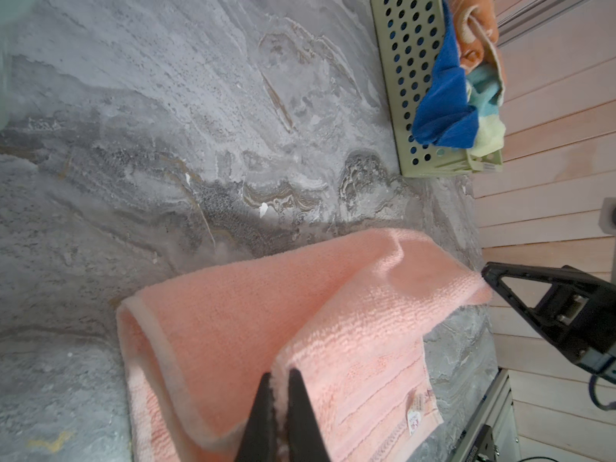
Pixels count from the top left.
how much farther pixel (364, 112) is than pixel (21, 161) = 22.9 cm
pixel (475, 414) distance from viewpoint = 49.5 cm
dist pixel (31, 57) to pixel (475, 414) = 69.8 cm
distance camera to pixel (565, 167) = 60.7 cm
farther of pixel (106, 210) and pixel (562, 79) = pixel (562, 79)
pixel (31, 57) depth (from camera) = 11.5 cm
